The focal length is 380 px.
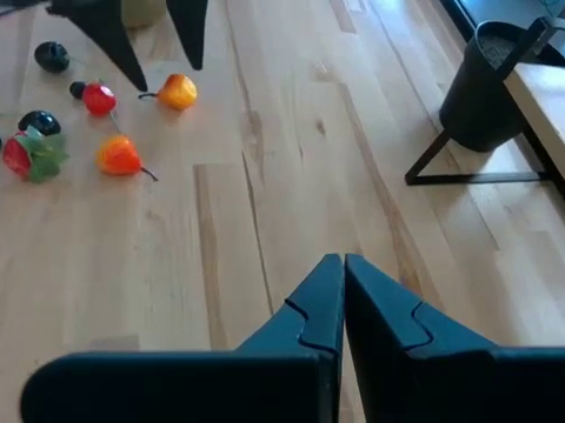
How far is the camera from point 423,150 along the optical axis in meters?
0.40

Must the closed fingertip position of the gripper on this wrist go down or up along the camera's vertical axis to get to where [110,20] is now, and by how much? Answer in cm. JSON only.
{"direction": "up", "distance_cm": 14.8}

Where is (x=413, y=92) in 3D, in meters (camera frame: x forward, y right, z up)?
(0.451, 0.159, 0.145)

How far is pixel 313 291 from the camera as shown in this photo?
3.16 inches

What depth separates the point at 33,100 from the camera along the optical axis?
330mm

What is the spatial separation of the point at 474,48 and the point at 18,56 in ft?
1.36

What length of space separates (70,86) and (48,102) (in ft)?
0.08

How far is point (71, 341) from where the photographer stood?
0.24m

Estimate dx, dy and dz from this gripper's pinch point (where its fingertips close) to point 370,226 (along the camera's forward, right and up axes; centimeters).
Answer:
(22.8, 5.8, 0.5)

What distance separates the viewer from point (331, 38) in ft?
1.54

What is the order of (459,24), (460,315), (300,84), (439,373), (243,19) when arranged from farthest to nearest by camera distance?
(459,24) → (243,19) → (300,84) → (460,315) → (439,373)

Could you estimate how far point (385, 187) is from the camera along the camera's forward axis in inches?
14.30

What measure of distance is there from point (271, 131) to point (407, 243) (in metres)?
0.17

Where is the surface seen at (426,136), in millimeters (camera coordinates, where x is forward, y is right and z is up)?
(414, 160, 83)

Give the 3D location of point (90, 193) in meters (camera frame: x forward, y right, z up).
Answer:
(0.298, -0.143, 0.014)

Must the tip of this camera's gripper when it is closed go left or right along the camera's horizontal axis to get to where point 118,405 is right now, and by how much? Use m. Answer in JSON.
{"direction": "left", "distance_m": 0.035}

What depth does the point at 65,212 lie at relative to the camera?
287 millimetres

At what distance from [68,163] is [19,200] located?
42 mm

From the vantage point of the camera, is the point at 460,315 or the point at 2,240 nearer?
the point at 2,240

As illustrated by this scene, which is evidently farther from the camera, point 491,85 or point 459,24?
point 459,24

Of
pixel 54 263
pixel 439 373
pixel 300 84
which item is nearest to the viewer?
pixel 439 373

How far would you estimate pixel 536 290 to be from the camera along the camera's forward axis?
0.34m

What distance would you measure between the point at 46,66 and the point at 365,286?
368 mm

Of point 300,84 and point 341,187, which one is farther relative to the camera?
point 300,84

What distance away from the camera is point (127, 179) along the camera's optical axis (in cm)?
31.0

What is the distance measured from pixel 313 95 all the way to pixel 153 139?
6.74 inches

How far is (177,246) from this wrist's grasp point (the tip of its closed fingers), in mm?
206
